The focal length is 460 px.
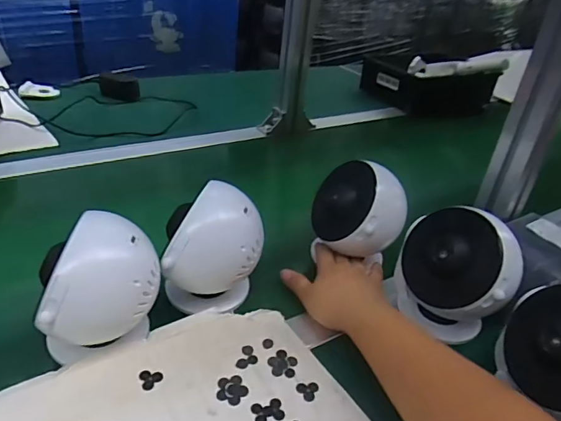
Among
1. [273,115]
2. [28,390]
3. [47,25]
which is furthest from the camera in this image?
[47,25]

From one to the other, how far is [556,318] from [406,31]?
1546 mm

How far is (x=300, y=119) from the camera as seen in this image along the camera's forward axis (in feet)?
2.91

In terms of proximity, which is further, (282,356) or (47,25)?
(47,25)

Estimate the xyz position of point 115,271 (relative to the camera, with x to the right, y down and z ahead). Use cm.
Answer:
(-12.7, 4.6, 35.5)

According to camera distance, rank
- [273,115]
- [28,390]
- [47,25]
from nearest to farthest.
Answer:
1. [28,390]
2. [273,115]
3. [47,25]

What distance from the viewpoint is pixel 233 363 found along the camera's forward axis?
408 mm

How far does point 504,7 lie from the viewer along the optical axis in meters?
2.01

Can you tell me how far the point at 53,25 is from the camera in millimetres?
1008

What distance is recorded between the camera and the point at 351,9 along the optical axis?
1483mm

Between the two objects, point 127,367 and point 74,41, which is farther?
point 74,41

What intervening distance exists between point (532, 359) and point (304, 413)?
186mm

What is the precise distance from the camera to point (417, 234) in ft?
1.52

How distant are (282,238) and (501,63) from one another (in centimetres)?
62.2

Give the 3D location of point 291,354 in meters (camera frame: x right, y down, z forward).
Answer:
(0.010, 0.132, 0.425)

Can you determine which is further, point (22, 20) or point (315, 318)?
point (22, 20)

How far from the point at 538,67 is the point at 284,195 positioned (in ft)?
2.01

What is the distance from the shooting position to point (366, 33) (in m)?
1.57

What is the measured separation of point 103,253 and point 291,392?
0.19 metres

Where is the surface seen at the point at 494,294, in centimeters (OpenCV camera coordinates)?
(18.7, 7.3, 40.5)

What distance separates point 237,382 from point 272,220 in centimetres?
63.8

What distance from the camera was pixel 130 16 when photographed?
1.09 m

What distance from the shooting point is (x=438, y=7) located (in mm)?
1719
